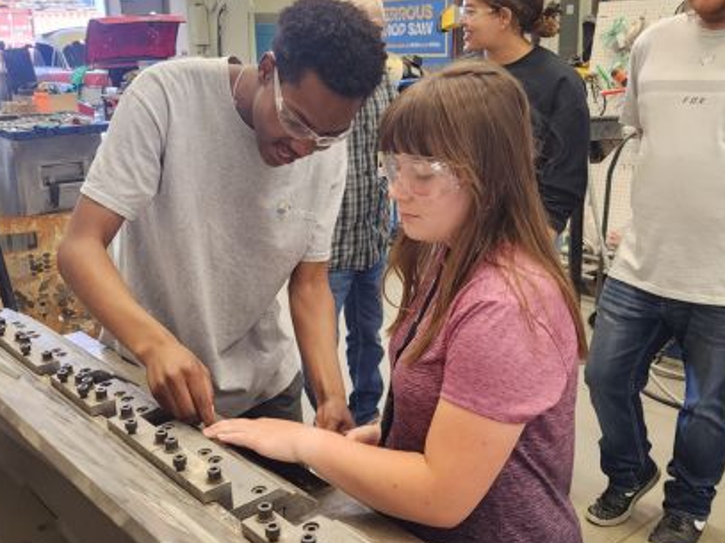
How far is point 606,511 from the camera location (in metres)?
2.14

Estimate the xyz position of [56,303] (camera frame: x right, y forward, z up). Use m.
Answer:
(-1.16, 3.14, -0.12)

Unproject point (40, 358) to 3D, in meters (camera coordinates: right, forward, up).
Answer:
(-0.43, 1.09, -0.12)

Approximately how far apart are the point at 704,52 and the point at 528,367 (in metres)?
1.25

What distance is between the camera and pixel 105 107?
4.10 metres

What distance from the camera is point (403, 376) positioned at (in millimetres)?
916

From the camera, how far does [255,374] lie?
1338 mm

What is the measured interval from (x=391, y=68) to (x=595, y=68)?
1.14m

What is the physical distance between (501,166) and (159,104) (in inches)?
21.7

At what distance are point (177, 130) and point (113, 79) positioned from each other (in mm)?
3488

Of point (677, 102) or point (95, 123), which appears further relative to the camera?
point (95, 123)

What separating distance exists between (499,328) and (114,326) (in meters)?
0.57

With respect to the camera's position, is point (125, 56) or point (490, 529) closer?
point (490, 529)

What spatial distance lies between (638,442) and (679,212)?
0.68 m

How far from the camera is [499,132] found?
898 millimetres

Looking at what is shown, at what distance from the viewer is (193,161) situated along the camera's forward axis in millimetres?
1211

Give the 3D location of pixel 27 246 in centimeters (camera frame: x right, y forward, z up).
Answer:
(-126, 311, 9)

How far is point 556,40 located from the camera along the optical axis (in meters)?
4.34

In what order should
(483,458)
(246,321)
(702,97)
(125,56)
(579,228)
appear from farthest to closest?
(125,56) > (579,228) > (702,97) > (246,321) > (483,458)

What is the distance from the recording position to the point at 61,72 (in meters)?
6.05

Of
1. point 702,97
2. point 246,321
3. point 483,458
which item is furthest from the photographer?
point 702,97

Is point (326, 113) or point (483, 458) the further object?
point (326, 113)

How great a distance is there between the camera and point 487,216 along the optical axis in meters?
0.91
